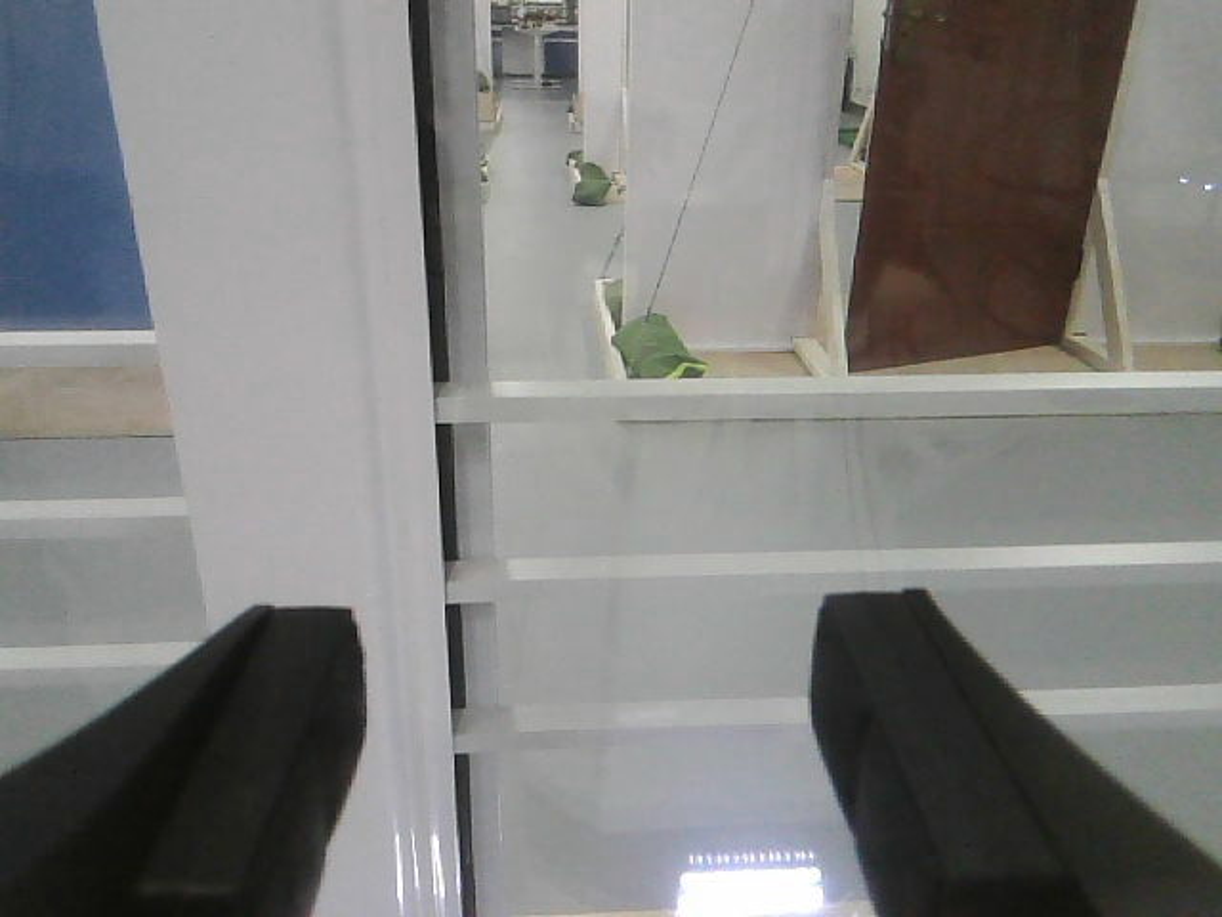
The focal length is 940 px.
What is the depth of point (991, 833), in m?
0.074
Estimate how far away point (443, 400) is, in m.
0.293
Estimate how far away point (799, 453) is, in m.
0.321
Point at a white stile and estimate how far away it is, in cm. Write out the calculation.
Pixel: (289, 383)
Edge pixels: (179, 465), (434, 446)
Size in pixels = √((434 - 179)² + (465 - 446)²) = 256 px
True size ≈ 8.2 cm
Distance = focal length × true size / size in pixels = 940 × 8.2 / 256 = 30.1 cm
